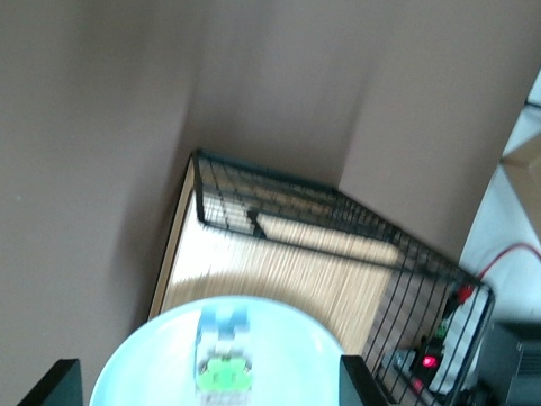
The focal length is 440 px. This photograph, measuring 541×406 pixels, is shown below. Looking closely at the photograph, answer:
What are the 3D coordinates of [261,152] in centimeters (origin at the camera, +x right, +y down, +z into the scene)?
(-1.0, -5.1, 44.3)

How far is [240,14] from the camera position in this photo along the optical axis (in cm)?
40.9

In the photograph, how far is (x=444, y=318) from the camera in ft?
1.73

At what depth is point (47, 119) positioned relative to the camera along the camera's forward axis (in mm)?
398

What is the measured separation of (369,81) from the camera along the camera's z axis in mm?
447

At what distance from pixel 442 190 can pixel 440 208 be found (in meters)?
0.02

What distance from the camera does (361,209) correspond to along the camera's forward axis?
38.8cm

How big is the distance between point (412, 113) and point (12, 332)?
1.566 ft

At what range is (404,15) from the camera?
437mm

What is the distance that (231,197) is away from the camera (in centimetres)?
28.5

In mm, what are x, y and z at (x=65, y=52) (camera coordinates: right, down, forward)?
(-189, -139, 387)

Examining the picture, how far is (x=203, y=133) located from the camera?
42.8 cm

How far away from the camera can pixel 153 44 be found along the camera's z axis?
40.0 centimetres

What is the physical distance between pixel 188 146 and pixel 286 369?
0.748 ft

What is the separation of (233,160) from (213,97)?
0.07 metres

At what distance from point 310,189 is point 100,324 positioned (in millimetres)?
265

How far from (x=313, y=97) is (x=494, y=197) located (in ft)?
0.80

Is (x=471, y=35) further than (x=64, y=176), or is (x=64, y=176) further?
(x=471, y=35)

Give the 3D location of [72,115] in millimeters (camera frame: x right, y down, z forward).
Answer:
(-188, -83, 401)

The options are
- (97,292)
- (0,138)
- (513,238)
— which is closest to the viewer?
(0,138)

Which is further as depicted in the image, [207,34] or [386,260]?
[207,34]

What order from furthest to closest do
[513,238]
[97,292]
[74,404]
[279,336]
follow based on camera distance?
[513,238] → [97,292] → [279,336] → [74,404]

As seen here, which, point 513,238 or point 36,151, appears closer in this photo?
point 36,151
